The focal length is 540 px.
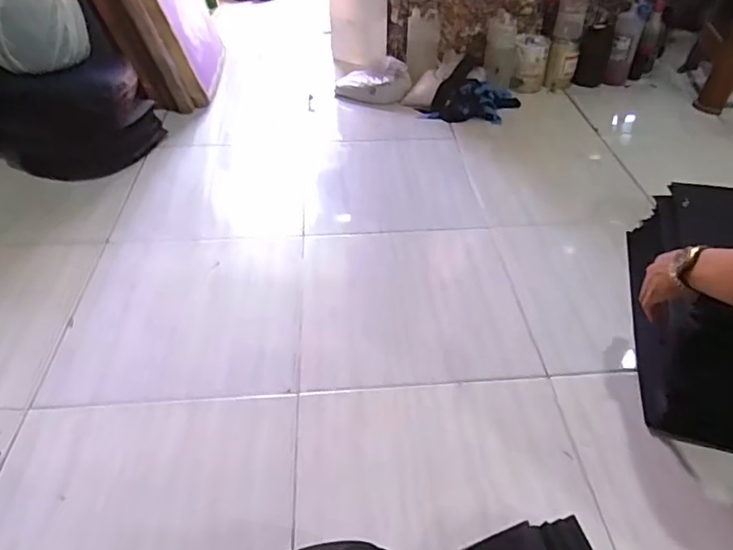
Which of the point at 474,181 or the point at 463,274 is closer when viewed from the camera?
the point at 463,274

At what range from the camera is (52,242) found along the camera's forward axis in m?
1.089

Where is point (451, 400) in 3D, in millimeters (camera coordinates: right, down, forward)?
(131, 193, 831)

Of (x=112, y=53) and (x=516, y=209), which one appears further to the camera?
(x=112, y=53)

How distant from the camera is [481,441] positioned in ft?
2.547

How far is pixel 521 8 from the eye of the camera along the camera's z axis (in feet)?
4.962

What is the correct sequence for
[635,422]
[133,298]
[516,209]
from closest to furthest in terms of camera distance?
1. [635,422]
2. [133,298]
3. [516,209]

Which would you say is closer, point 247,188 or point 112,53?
point 247,188

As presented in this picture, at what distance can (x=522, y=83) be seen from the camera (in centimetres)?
154.5

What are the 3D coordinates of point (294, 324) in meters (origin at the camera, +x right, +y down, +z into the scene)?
(-0.124, 0.087, 0.953)

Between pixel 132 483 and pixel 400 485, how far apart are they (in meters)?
0.351

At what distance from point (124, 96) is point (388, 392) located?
91.0cm

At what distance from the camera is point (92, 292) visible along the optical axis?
3.233ft

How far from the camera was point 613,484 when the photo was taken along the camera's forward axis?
0.720 m

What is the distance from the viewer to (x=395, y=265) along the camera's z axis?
105.2cm

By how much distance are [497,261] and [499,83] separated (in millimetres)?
755

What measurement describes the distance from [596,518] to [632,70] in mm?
1418

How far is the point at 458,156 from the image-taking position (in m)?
1.315

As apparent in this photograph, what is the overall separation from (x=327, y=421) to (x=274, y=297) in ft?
0.946

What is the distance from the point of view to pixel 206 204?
48.46 inches

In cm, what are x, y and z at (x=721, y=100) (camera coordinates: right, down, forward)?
(96.6, -47.3, 144.5)

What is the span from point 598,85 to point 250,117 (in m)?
1.064

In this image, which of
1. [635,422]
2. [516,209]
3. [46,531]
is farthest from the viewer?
[516,209]
